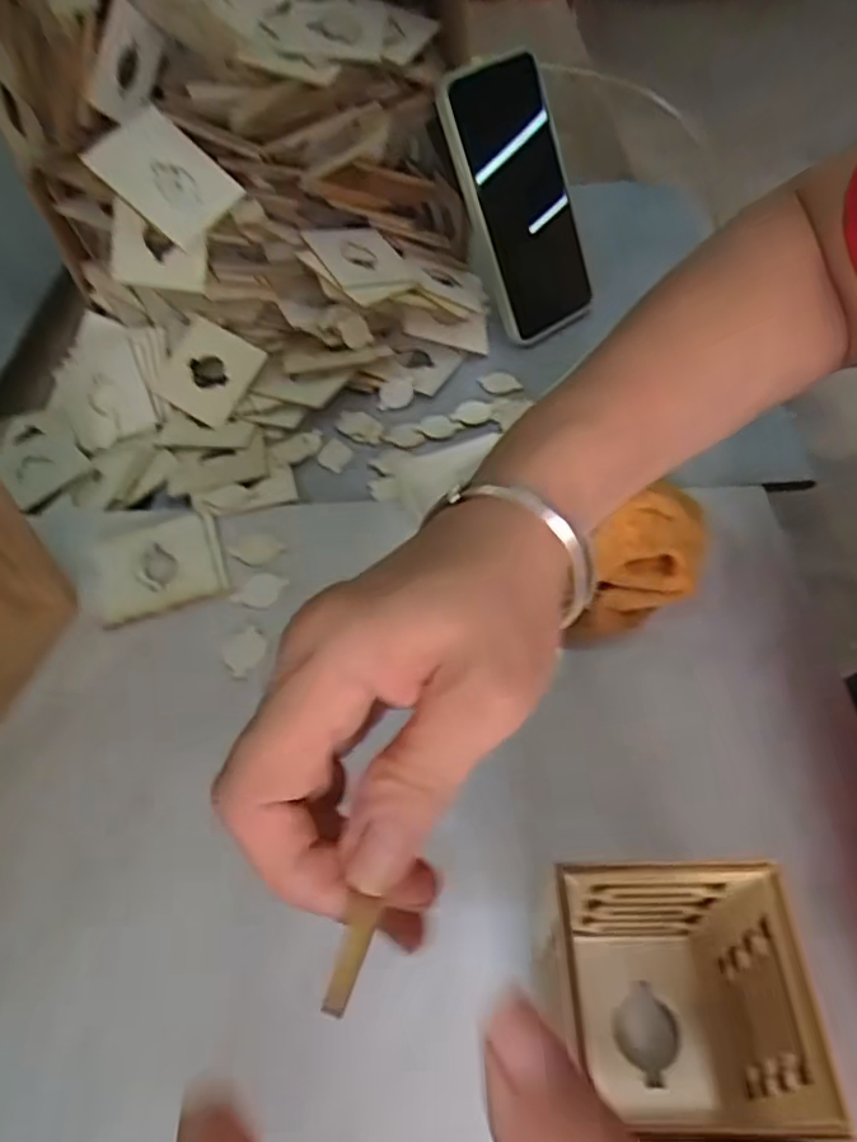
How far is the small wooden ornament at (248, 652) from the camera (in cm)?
37.9
